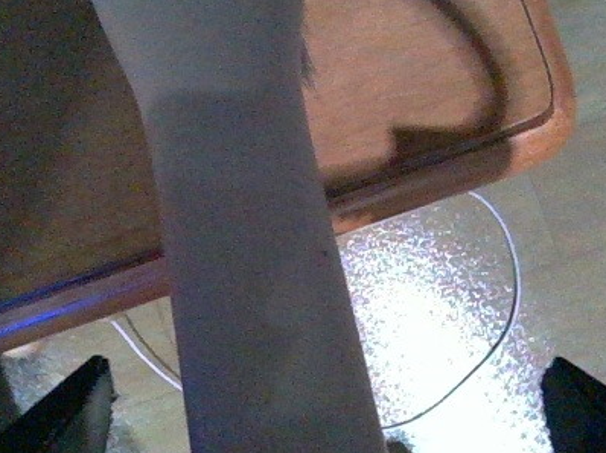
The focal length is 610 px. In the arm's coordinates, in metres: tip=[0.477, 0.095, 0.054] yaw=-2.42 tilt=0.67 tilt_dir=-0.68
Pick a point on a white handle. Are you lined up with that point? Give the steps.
White handle: at (242, 253)
Where the gripper would land if lowered straight down: (321, 379)
Gap right in the image ~ -0.012 m
Gap up in the image ~ 0.020 m
Image right, in the arm's axes = (cos(yaw), sin(yaw)) = (cos(-2.42), sin(-2.42)) = (-0.751, -0.661)
Image up, in the arm's axes = (-sin(yaw), cos(yaw)) = (0.661, -0.751)
Move = gap right * image right + gap up * image up = -0.012 * (-0.751, -0.661) + 0.020 * (0.661, -0.751) = (0.022, -0.007) m
New position = tip + move = (0.477, 0.095) + (0.022, -0.007) = (0.499, 0.088) m
Length of the move = sqrt(0.022**2 + (-0.007)**2) = 0.023 m
Lined up (within 0.02 m)? 0.023 >= 0.02, so no
